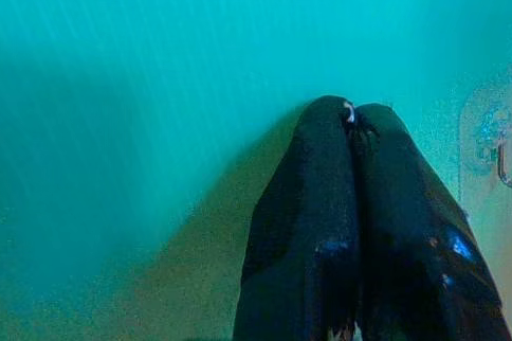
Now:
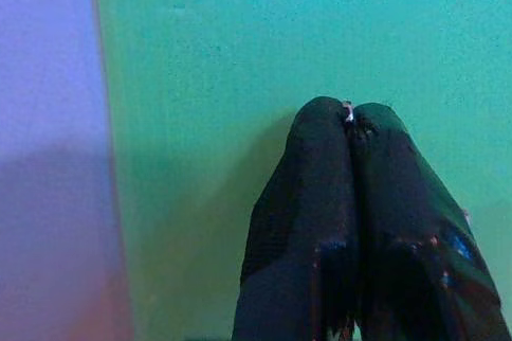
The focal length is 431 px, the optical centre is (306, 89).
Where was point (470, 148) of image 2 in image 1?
hidden
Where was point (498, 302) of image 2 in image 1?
on the gripper
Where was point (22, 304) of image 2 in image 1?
out of view
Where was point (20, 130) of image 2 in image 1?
out of view
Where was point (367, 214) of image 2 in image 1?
on the gripper
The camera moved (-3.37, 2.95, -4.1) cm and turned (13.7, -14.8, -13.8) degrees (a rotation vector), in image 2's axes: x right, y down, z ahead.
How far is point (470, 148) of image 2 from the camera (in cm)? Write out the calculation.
Same point in image 1: hidden, so can't triangulate
Estimated depth: about 13.7 cm
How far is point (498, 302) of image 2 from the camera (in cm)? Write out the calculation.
Same point in image 1: it moves with the camera, so can't triangulate
Estimated depth: about 5.9 cm
